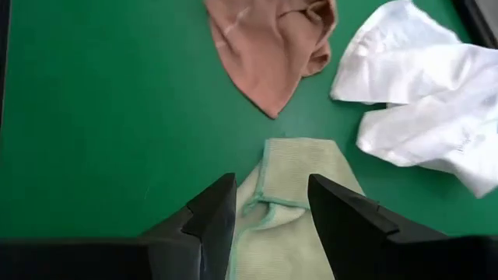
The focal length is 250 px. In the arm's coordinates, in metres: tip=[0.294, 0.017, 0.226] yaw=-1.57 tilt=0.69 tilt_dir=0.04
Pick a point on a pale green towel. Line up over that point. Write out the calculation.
Pale green towel: at (288, 210)
Spot straight below the gripper: (265, 211)
Offset right in the image ~ 0.024 m
Offset up in the image ~ 0.000 m
Image right, in the arm's axes = (cos(yaw), sin(yaw)) = (cos(-1.57), sin(-1.57)) = (0.001, -1.000)
Image up, in the arm's axes = (-sin(yaw), cos(yaw)) = (1.000, 0.001)
Move = offset right * image right + offset up * image up = 0.024 * (0.001, -1.000) + 0.000 * (1.000, 0.001) = (0.000, -0.024) m
Target = tip + move = (0.294, 0.017) + (0.000, -0.024) = (0.294, -0.007) m
Distance to move = sqrt(0.000**2 + (-0.024)**2) = 0.024 m
Already lined up (within 0.02 m)? 0.024 >= 0.02, so no
